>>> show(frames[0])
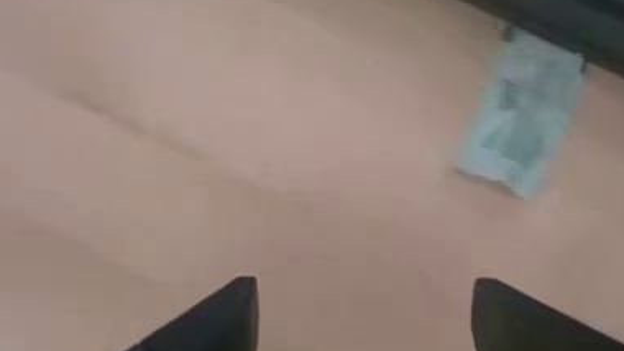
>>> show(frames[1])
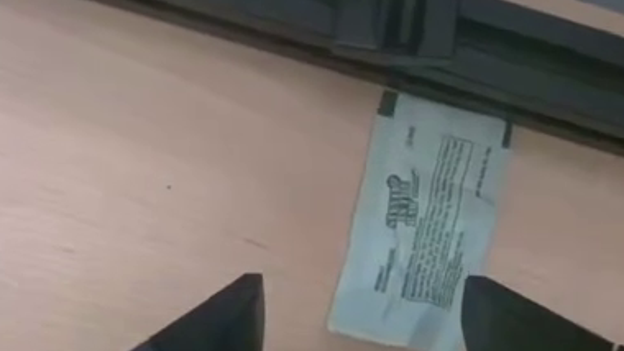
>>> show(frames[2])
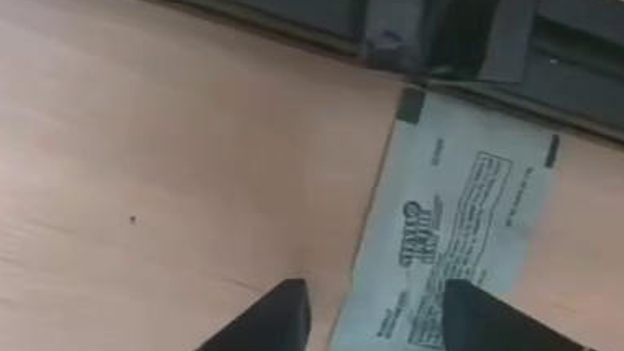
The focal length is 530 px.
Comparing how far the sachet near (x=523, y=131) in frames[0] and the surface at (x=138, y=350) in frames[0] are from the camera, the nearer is the surface at (x=138, y=350) in frames[0].
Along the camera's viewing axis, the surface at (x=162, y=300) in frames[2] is 3.5 in out.
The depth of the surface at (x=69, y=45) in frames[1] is 5.1 in.
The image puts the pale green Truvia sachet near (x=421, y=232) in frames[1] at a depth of 5.1 in.
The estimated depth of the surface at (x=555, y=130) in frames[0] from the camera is 8.0 in.
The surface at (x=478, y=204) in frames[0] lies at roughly 7.7 in from the camera.
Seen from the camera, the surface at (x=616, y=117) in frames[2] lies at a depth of 3.6 in.
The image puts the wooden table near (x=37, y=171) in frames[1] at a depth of 4.9 in.
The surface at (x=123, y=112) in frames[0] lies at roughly 7.7 in from the camera.
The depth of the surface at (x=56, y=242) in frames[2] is 3.4 in.
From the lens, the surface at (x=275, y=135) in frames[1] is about 5.1 in away.
